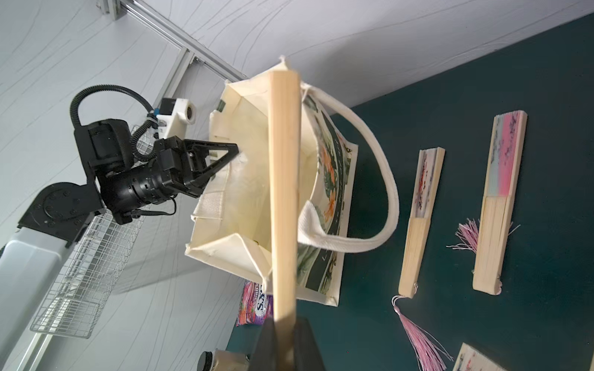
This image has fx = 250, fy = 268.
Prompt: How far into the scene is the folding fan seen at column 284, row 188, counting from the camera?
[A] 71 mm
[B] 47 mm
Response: [A] 71 mm

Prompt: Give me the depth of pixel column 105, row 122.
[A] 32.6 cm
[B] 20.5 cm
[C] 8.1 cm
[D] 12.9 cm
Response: [A] 32.6 cm

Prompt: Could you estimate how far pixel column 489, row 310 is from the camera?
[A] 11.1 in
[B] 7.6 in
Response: [A] 11.1 in

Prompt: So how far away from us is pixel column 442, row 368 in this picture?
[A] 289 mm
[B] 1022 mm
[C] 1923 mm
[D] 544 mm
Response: [A] 289 mm

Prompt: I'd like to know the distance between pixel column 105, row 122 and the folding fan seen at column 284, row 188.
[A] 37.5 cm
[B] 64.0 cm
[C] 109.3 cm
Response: [A] 37.5 cm

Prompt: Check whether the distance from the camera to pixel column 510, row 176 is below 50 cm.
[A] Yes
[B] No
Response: [A] Yes

